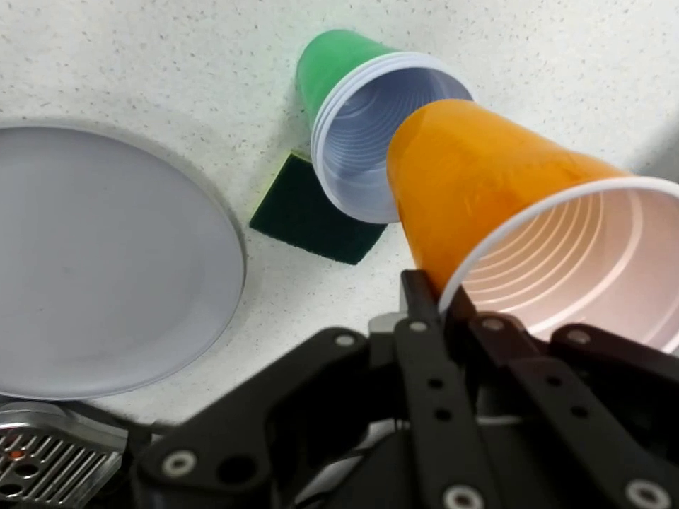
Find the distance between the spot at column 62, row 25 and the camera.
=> 313 millimeters.
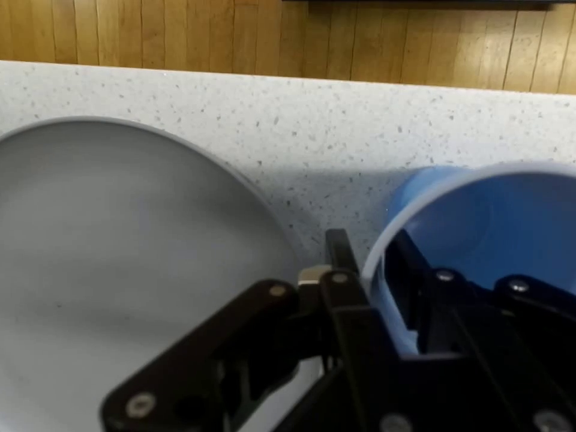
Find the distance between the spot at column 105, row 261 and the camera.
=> 274 millimeters.
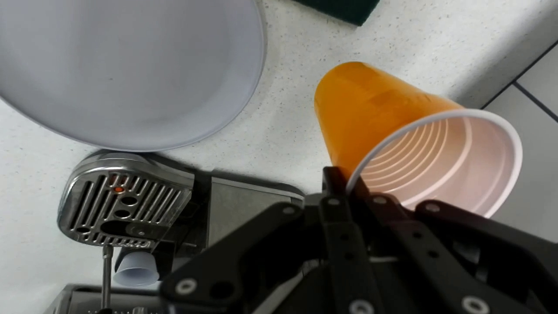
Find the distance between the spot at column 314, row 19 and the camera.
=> 329 millimeters.
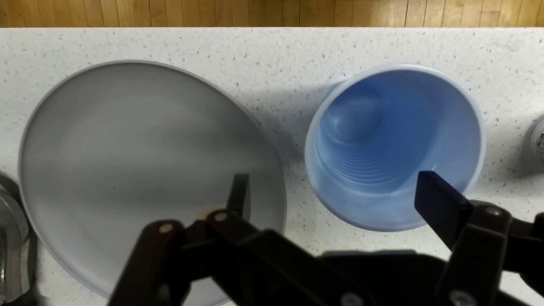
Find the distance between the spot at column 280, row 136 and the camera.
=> 290 millimeters.
